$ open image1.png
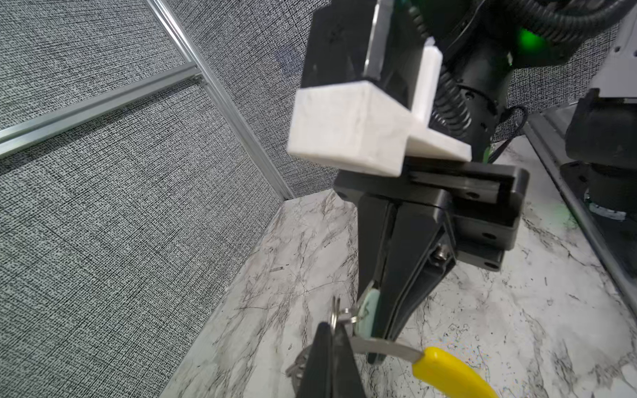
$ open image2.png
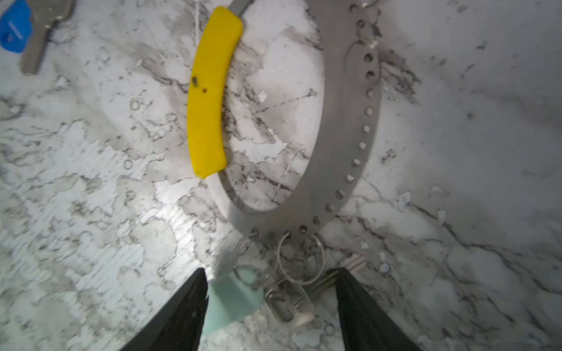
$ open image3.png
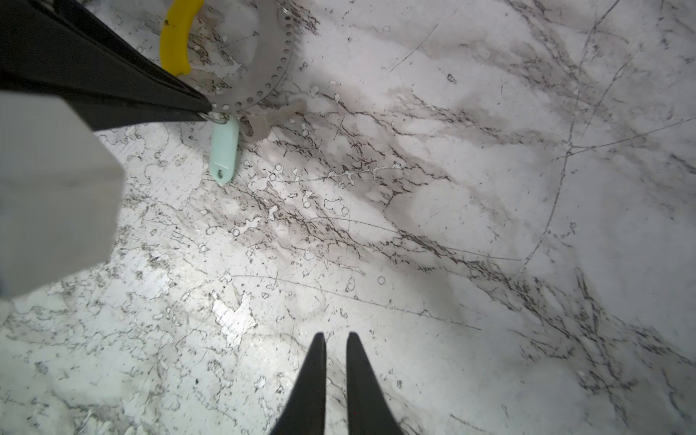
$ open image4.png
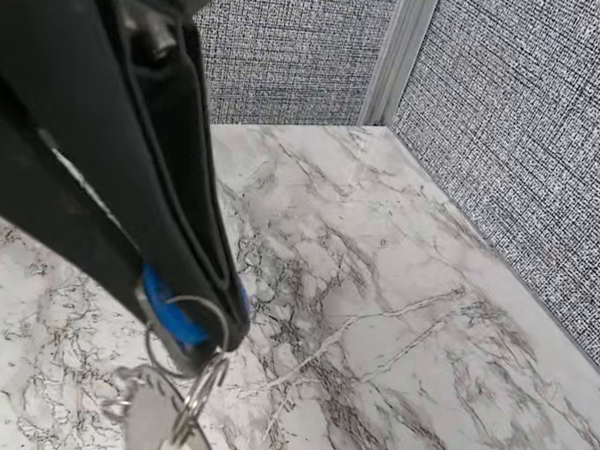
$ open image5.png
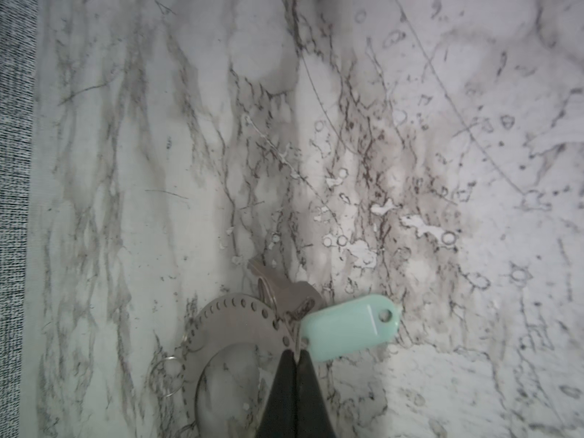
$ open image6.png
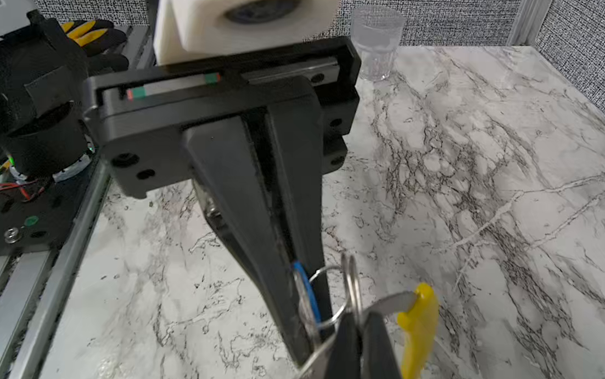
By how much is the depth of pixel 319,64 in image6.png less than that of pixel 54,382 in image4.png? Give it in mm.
224

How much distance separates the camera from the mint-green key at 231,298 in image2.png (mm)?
103

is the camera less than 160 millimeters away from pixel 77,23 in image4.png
yes

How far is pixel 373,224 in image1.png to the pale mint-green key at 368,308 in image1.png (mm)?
41

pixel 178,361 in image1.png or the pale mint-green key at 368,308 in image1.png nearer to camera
pale mint-green key at 368,308 in image1.png

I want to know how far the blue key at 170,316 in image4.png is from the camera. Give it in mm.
107

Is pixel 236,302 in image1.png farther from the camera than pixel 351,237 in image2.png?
yes

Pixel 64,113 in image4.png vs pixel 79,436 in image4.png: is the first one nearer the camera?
yes

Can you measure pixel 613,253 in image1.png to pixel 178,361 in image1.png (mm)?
776

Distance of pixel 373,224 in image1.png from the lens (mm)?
133

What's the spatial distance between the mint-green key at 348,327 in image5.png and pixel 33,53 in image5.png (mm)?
532

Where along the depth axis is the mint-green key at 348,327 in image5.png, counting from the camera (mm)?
113

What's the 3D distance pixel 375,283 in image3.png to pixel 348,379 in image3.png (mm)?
105

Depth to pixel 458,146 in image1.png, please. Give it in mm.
110

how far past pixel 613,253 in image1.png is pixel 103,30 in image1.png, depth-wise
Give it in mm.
305

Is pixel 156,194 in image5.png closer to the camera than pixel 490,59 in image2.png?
no

